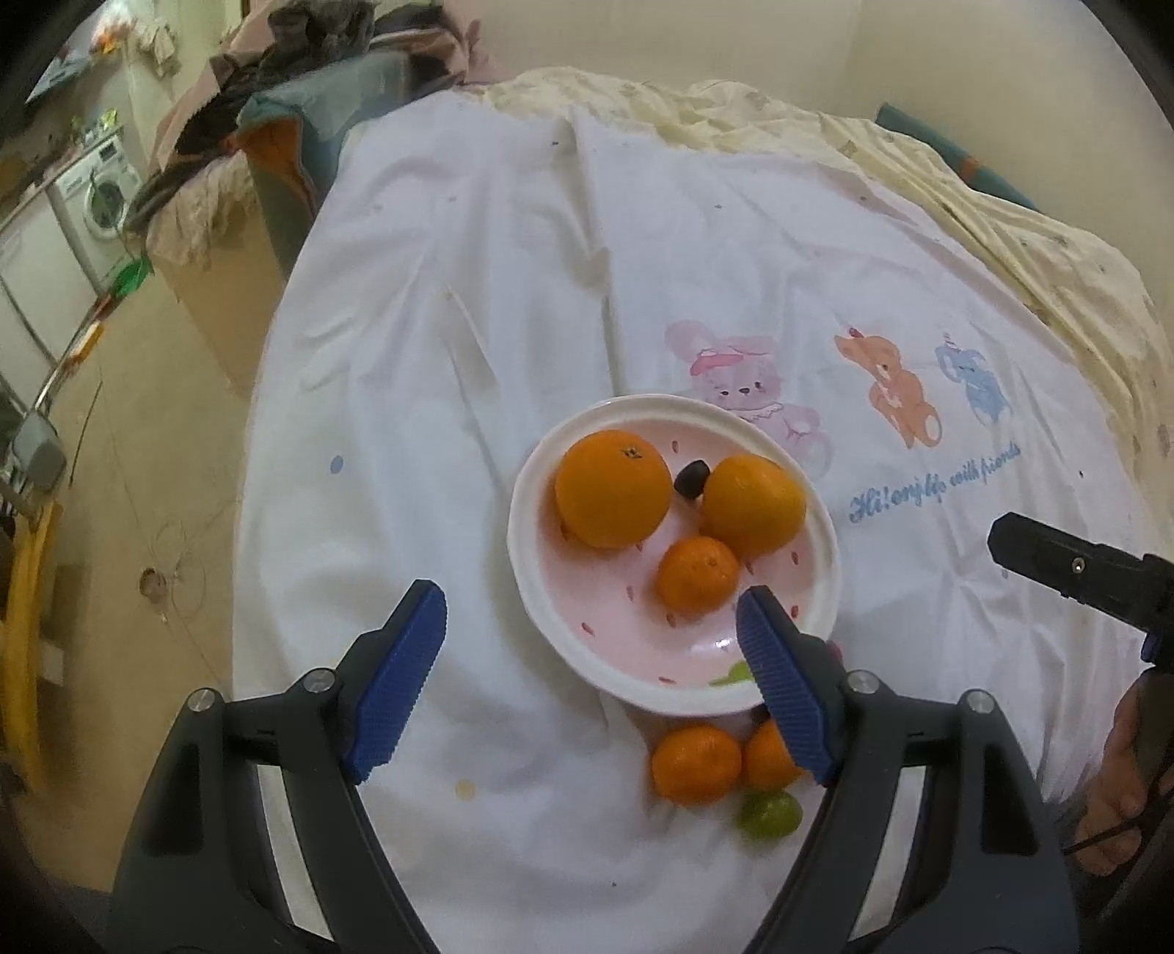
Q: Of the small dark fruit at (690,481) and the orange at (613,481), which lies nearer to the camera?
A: That's the orange.
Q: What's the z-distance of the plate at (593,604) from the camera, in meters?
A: That's 0.231 m.
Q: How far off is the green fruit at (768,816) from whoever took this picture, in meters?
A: 0.164 m.
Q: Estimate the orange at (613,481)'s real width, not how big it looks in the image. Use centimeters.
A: Approximately 6.1 cm.
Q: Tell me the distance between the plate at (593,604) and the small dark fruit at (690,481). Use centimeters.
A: About 9.8 cm, straight-line.
